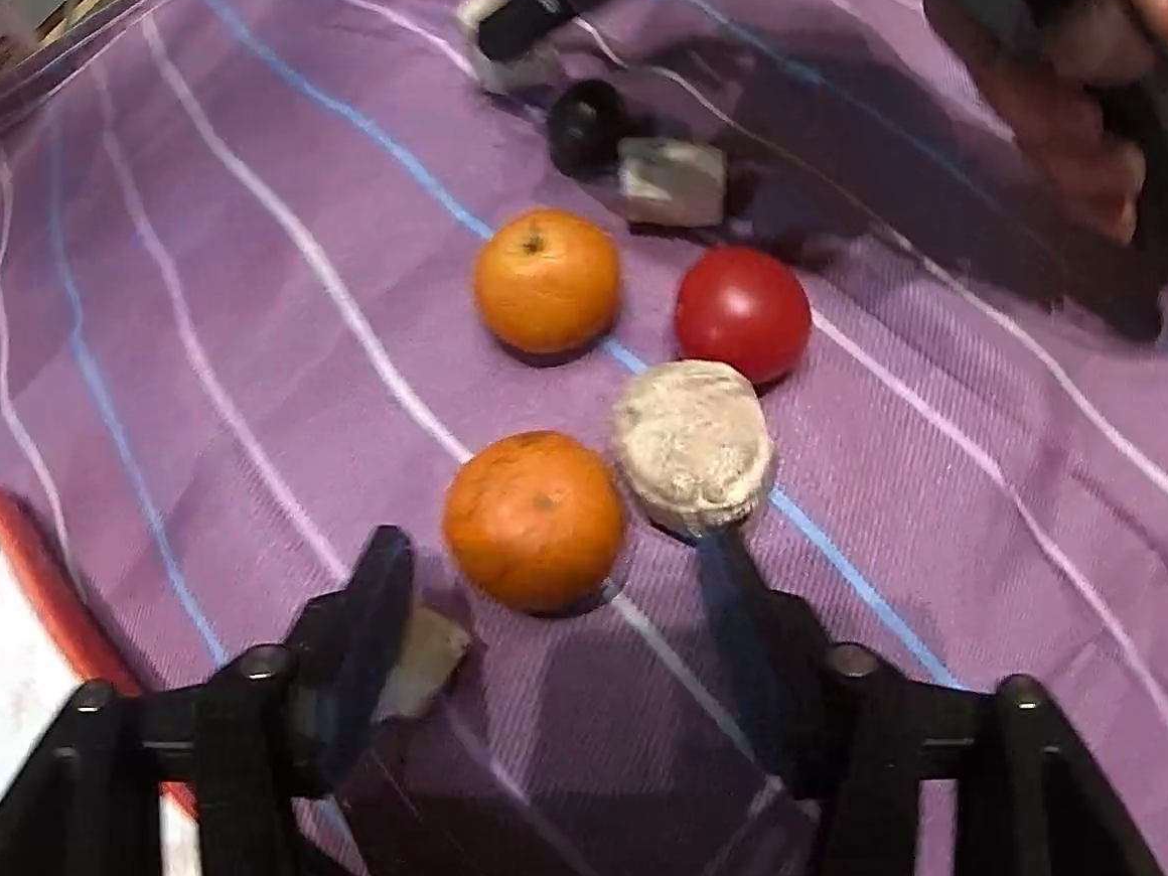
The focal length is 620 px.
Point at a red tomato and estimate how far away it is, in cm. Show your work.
Location: (742, 312)
Opposite edges: (679, 288), (808, 336)
Span in the image = sqrt((808 - 679)**2 + (336 - 288)**2) = 138 px
True span ~ 3.1 cm
Depth = focal length * true span / span in the image = 620 * 3.1 / 138 = 13.9 cm
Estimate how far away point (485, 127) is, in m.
0.188
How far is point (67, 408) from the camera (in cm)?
16.4
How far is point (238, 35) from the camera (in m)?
0.242
